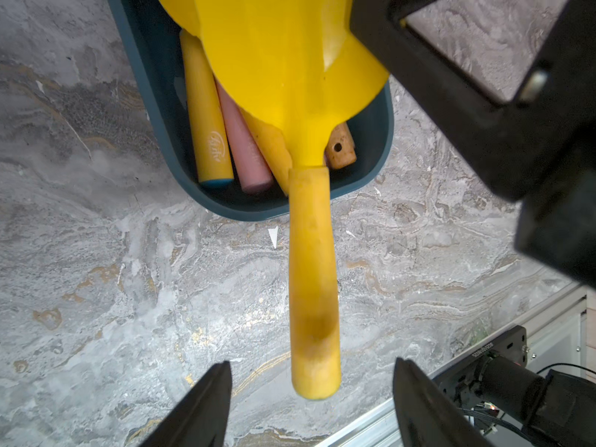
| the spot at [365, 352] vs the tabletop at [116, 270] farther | spot at [365, 352] |
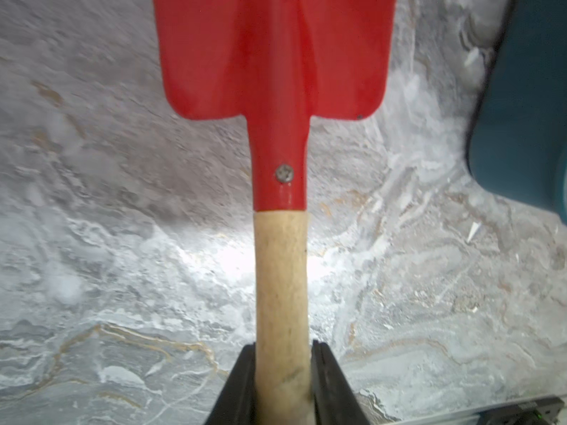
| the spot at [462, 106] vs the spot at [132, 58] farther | spot at [462, 106] |
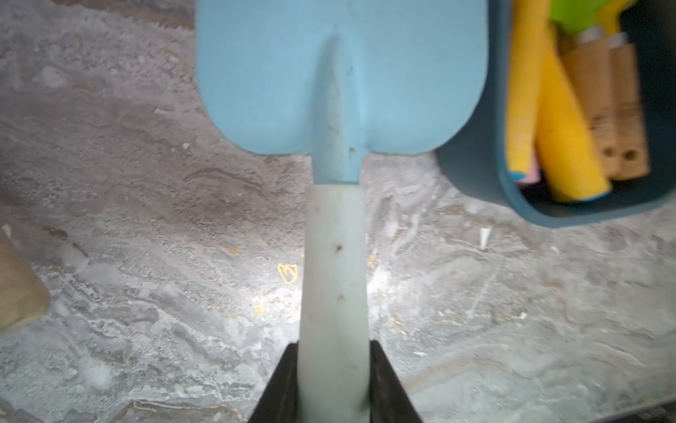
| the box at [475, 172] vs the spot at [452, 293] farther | spot at [452, 293] |
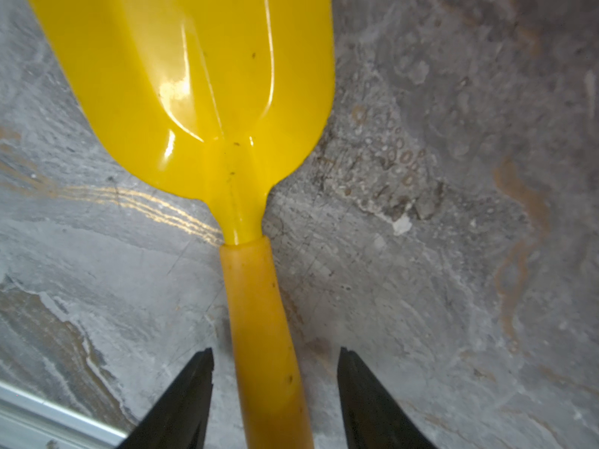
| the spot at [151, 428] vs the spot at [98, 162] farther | spot at [98, 162] |
